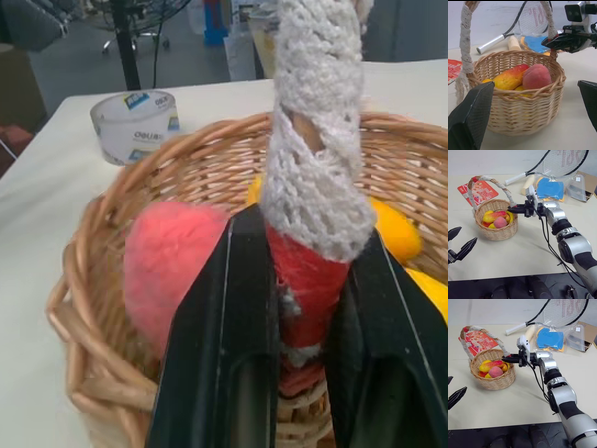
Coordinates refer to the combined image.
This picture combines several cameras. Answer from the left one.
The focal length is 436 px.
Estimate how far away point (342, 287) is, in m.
0.067
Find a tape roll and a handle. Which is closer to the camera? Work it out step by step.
Tape roll: pixel (134, 124), depth ≈ 41.6 cm
Handle: pixel (305, 284), depth ≈ 6.5 cm
Depths: 6.5 < 41.6
Answer: handle
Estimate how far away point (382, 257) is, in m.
0.070
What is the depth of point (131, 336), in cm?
17.7
